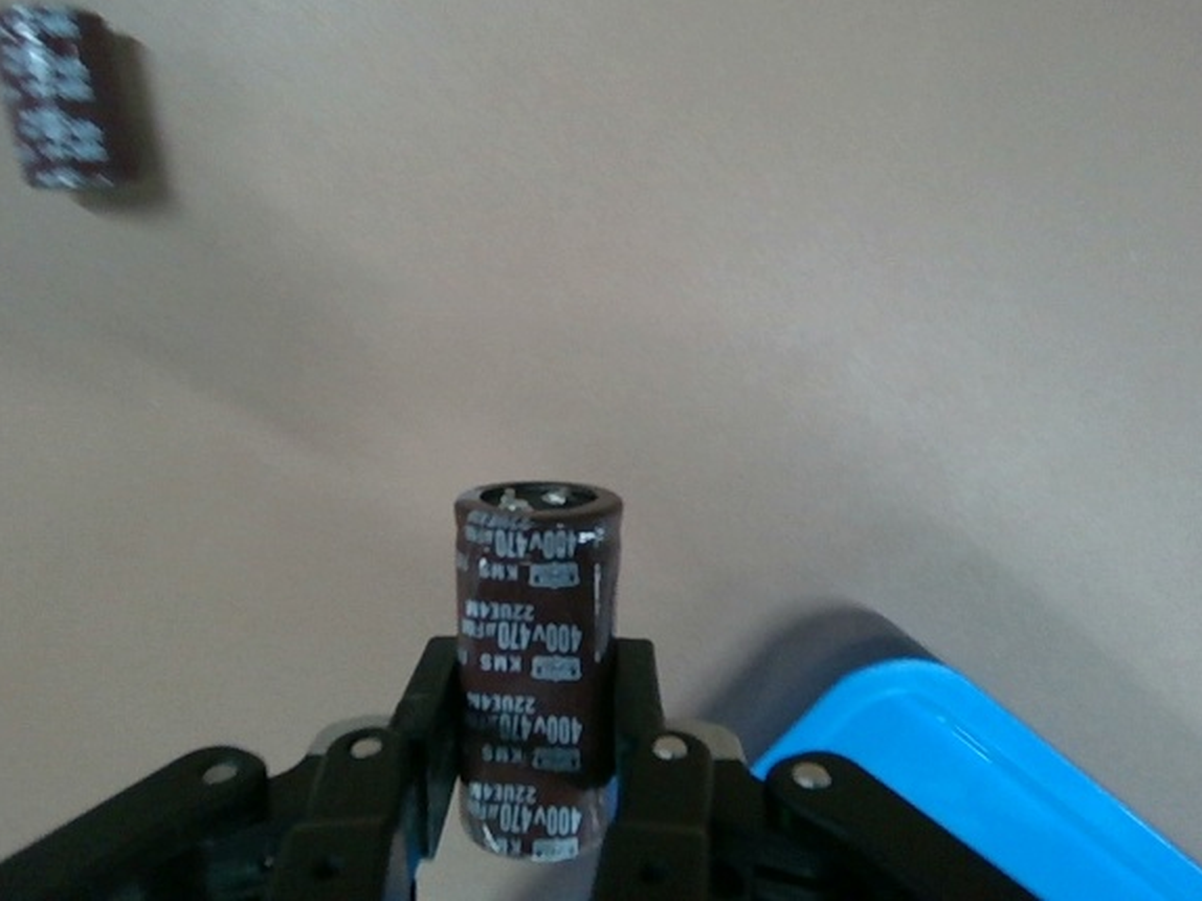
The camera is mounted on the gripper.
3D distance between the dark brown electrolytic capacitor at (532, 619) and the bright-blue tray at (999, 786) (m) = 0.314
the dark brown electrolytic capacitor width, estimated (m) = 0.025
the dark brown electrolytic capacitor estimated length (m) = 0.064
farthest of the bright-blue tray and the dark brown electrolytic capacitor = bright-blue tray
